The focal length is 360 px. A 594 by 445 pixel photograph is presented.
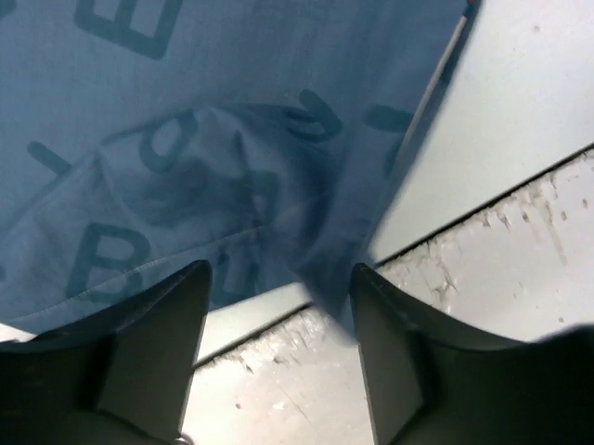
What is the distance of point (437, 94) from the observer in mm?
245

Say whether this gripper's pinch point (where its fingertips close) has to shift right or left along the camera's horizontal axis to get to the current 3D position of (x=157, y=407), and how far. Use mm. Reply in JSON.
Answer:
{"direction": "left", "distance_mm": 31}

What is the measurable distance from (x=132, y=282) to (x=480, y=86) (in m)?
0.281

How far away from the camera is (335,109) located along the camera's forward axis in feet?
0.794

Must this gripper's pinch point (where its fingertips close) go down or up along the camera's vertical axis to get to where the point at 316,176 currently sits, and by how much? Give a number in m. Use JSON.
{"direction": "up", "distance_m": 0.052}

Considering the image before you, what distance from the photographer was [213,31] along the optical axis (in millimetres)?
225

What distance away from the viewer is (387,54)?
9.00 inches

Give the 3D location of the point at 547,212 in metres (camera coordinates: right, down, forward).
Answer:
(0.192, -0.012, 0.271)

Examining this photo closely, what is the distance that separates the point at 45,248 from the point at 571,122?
0.383 m

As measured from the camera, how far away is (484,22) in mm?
237

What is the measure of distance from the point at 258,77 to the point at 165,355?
188 millimetres

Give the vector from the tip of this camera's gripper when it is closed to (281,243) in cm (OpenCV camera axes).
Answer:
(-0.3, -0.6, 10.5)

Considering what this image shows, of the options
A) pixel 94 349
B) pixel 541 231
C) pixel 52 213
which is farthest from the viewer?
pixel 541 231

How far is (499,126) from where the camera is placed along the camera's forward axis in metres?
0.254

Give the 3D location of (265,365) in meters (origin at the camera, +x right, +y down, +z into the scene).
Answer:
(-0.022, 0.108, 0.285)

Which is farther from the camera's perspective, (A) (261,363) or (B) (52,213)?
(A) (261,363)

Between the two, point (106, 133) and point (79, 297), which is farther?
point (79, 297)

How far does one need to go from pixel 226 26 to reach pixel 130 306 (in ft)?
0.641

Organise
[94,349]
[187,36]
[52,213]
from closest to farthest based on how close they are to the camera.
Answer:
[94,349]
[187,36]
[52,213]

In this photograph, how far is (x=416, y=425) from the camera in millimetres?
76

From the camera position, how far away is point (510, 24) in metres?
0.239

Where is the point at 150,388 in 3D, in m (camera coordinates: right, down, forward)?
(-0.036, 0.041, 0.091)

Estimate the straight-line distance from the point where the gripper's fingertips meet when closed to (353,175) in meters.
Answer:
0.109

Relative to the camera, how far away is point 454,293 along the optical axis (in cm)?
28.1

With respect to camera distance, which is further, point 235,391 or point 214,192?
point 235,391

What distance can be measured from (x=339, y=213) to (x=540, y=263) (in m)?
0.171

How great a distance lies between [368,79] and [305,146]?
0.195 feet
